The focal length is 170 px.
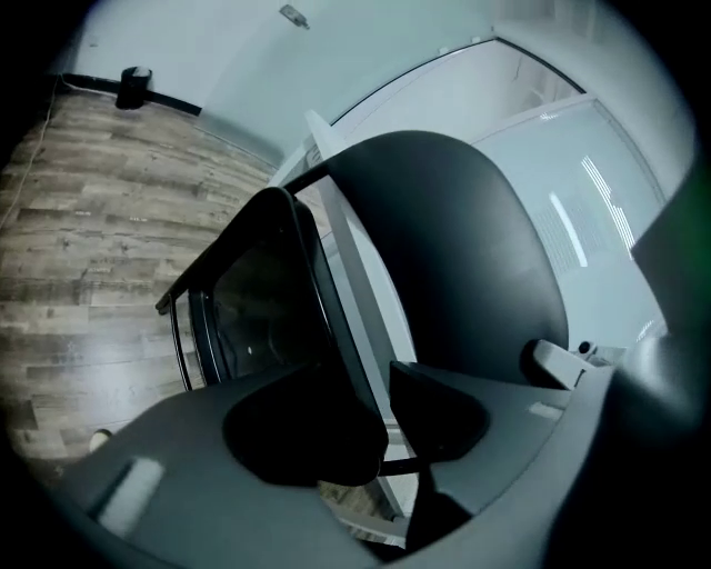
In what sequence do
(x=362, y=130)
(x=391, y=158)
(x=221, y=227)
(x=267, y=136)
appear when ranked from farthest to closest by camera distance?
(x=362, y=130), (x=267, y=136), (x=221, y=227), (x=391, y=158)

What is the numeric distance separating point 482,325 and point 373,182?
205 millimetres

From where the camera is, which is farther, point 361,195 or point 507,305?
point 361,195

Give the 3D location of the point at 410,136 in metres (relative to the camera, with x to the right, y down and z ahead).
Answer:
(0.073, -0.189, 0.170)

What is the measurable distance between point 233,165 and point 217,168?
16.4 cm

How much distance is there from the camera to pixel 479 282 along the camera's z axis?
0.15 m

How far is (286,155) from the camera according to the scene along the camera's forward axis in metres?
1.23

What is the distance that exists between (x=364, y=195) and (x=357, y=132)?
190.7 centimetres

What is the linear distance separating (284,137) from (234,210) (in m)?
0.80

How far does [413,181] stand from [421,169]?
1.9 centimetres

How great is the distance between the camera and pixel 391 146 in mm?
179

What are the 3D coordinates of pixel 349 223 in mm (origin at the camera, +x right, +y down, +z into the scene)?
(-6, -82, 228)

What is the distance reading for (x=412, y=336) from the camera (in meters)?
0.18

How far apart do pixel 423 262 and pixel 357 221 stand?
104mm

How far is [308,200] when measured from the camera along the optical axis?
1557 mm

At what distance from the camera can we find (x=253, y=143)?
1.01m

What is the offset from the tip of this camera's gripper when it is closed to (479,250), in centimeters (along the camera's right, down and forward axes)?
(12.3, -8.7, 4.0)

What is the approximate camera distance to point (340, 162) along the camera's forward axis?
206 millimetres

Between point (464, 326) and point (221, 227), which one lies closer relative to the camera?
point (464, 326)

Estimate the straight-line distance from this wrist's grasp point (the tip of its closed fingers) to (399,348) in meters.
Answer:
0.10

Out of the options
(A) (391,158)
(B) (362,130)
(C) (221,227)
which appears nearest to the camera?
(A) (391,158)

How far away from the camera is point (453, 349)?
0.16 metres

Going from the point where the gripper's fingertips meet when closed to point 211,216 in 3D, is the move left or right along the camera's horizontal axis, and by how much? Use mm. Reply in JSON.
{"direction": "left", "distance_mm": 773}

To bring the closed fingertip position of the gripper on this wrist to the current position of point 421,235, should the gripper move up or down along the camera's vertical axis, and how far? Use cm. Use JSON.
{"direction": "up", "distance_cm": 10.5}

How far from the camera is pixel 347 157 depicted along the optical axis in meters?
0.20

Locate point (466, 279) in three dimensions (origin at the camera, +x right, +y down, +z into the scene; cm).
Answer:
(11.6, -0.3, 15.5)

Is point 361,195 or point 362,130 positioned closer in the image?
point 361,195
